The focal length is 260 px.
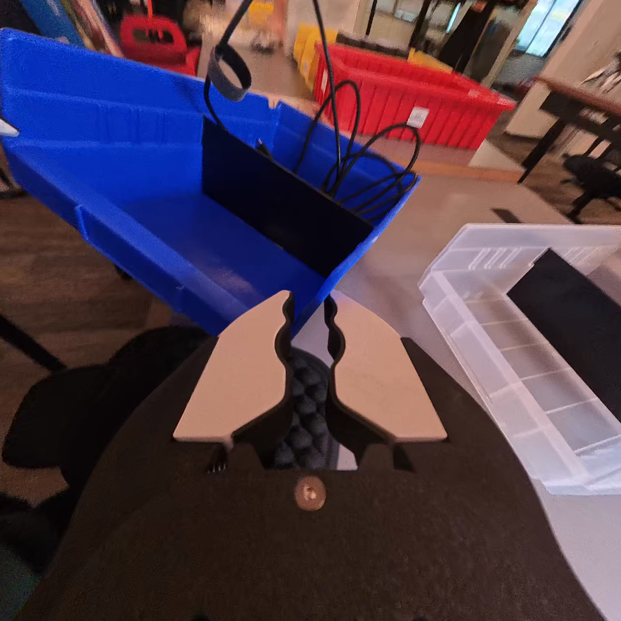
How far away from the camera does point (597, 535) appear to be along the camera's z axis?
0.198m

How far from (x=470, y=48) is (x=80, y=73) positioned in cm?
362.6

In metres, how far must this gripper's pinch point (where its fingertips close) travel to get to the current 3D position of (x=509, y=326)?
0.298

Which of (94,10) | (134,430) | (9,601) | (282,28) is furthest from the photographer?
(282,28)

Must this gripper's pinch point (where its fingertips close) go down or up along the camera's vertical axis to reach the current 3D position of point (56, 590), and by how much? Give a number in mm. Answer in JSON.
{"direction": "down", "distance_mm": 53}

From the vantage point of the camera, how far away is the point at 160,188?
246mm

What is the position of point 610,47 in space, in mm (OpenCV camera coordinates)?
(3744, -3281, 3249)

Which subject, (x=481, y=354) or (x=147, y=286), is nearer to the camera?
(x=147, y=286)

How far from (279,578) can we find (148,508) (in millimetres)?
27

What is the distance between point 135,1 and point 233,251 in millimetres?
4924

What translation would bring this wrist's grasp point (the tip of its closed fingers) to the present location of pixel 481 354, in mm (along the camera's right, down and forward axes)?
(150, 46, 83)

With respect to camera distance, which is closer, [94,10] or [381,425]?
[381,425]

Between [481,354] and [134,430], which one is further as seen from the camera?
[481,354]

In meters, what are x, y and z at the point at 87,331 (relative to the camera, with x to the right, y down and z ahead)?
(-0.869, 0.081, 1.016)

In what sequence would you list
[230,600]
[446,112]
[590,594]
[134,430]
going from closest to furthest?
1. [230,600]
2. [134,430]
3. [590,594]
4. [446,112]

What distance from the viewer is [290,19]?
0.933 metres

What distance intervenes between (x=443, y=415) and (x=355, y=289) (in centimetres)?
25.4

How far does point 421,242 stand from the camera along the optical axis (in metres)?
0.407

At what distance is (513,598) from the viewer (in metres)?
0.038

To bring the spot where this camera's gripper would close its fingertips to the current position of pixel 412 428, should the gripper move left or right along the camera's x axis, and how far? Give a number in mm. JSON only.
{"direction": "right", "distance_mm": 26}

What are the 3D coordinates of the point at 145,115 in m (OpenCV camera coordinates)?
(-0.131, -0.154, 0.207)

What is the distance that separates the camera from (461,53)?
8.277ft

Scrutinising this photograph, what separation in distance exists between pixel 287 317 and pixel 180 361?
0.442ft

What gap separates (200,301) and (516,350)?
1.103 feet

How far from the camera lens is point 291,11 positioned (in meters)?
0.915

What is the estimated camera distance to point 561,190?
2.976 metres

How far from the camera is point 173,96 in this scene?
21.9 centimetres
